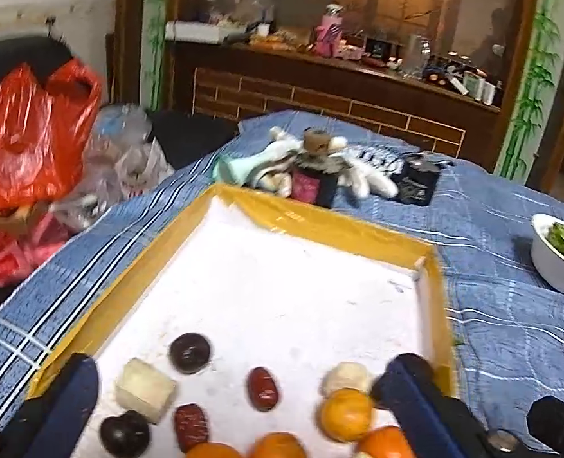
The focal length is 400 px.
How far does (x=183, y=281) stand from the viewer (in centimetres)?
31.4

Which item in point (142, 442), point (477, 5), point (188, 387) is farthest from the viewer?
point (477, 5)

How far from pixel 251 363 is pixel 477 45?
1.396m

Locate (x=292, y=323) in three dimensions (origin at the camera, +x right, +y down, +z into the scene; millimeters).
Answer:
(8, 73, 298)

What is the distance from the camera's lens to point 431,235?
461 millimetres

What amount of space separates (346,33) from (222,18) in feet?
1.543

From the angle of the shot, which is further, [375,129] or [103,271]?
[375,129]

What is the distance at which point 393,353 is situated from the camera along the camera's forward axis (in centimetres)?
28.9

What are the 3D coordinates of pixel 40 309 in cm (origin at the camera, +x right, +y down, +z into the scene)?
(-16.9, 5.6, 23.6)

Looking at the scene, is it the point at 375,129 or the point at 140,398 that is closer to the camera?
the point at 140,398

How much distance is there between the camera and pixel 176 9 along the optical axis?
4.125 ft

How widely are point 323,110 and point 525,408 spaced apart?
3.751ft

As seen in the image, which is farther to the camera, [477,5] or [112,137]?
[477,5]

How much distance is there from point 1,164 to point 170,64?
0.857 meters

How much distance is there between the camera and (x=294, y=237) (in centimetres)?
38.8

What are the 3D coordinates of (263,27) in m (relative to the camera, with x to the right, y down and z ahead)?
(-0.053, -0.722, 1.292)

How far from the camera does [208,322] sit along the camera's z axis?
0.926 feet

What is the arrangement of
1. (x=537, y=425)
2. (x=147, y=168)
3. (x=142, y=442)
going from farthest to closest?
1. (x=147, y=168)
2. (x=142, y=442)
3. (x=537, y=425)

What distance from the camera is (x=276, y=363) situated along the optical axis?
263 millimetres

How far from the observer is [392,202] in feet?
1.616

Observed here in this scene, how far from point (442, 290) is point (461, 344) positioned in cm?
5.3

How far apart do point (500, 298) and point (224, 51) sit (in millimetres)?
1201

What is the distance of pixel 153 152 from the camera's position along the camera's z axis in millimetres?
989
